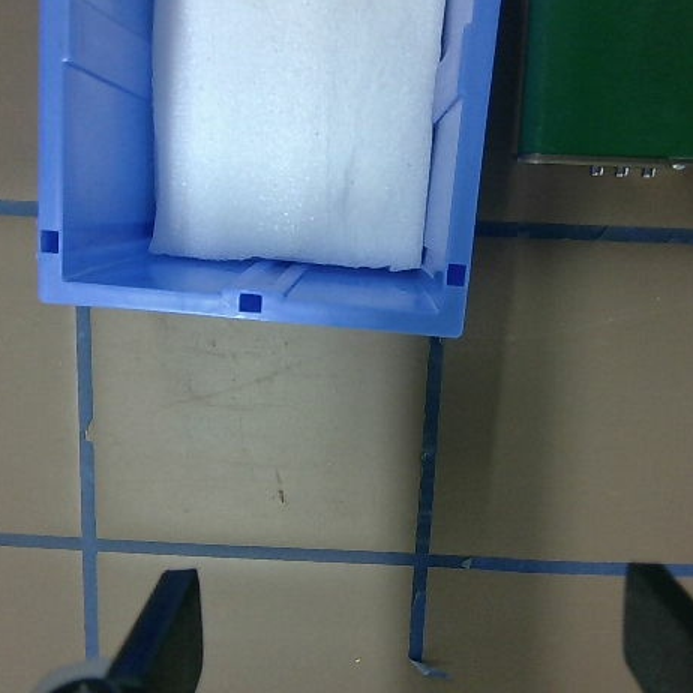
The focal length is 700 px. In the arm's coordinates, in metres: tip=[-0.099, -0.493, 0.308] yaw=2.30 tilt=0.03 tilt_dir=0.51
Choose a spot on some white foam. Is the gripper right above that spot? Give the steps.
White foam: pixel (294, 78)
Spot straight below the gripper: (378, 354)
Offset right in the image ≈ -0.047 m
Offset up in the image ≈ 0.171 m
Image right, in the arm's axes = (cos(yaw), sin(yaw)) = (cos(2.30), sin(2.30)) = (-0.666, 0.746)
Image up, in the arm's axes = (-sin(yaw), cos(yaw)) = (-0.746, -0.666)
Move = offset right × image right + offset up × image up = -0.047 × (-0.666, 0.746) + 0.171 × (-0.746, -0.666) = (-0.096, -0.149) m
Target = tip + move = (-0.099, -0.493) + (-0.096, -0.149) = (-0.195, -0.642) m
Distance to move = √((-0.096)² + (-0.149)²) = 0.177 m
Lined up (within 0.02 m)? 0.177 ≥ 0.02, so no
